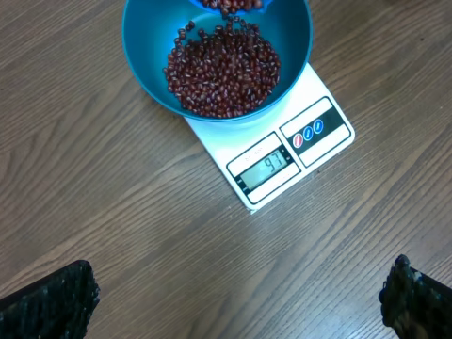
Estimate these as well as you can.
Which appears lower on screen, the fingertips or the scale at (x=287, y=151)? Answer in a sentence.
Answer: In the picture, the fingertips appear lower than the scale at (x=287, y=151).
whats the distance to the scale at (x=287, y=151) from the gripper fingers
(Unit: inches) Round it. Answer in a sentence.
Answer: Right now, the scale at (x=287, y=151) is 10 in from the gripper tips.
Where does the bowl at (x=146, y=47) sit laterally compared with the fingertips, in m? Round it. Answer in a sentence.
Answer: Centering the tool tip on the bowl at (x=146, y=47) calls for a sideways translation of 0.10 m left.
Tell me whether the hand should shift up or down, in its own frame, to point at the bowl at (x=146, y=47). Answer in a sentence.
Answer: To aim directly at the bowl at (x=146, y=47), the end effector must shift, in its own frame, up.
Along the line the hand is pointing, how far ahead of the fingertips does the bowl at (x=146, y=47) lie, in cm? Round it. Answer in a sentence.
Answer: Depth-wise, along the approach, the bowl at (x=146, y=47) lies in front of the fingers by 25 cm.
